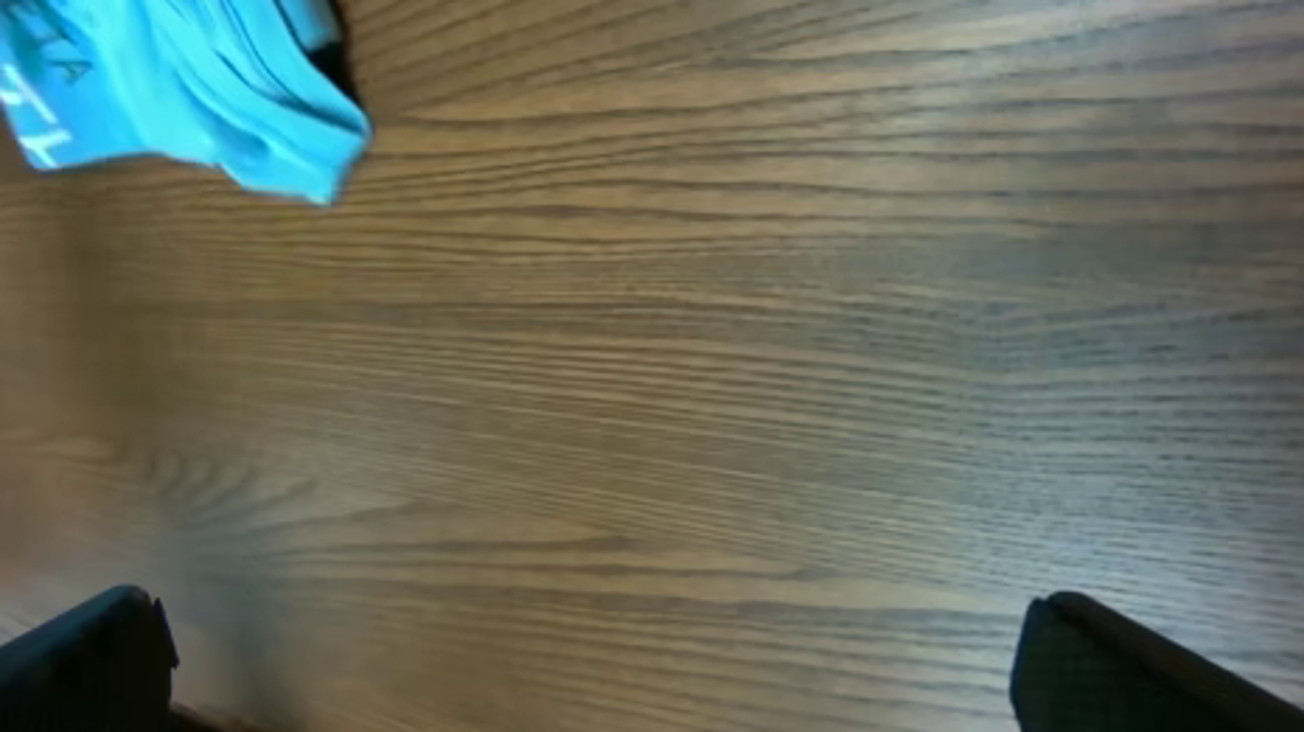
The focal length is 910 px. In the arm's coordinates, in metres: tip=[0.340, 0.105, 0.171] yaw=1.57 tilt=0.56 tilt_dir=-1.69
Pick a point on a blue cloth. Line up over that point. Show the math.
Blue cloth: at (136, 4)
Spot straight below the gripper: (958, 232)
Gap right in the picture ≈ -0.310 m
Gap up in the picture ≈ 0.050 m
Picture right, in the arm's axes = (cos(yaw), sin(yaw)) = (cos(1.57), sin(1.57)) = (0.001, 1.000)
Picture up, in the arm's axes = (-sin(yaw), cos(yaw)) = (-1.000, 0.001)
Move = gap right * picture right + gap up * picture up = -0.310 * (0.001, 1.000) + 0.050 * (-1.000, 0.001) = (-0.050, -0.310) m
New position = tip + move = (0.340, 0.105) + (-0.050, -0.310) = (0.290, -0.205) m
Length of the move = sqrt((-0.050)^2 + (-0.310)^2) = 0.314 m
Lined up before the move (within 0.02 m)? 0.314 >= 0.02, so no
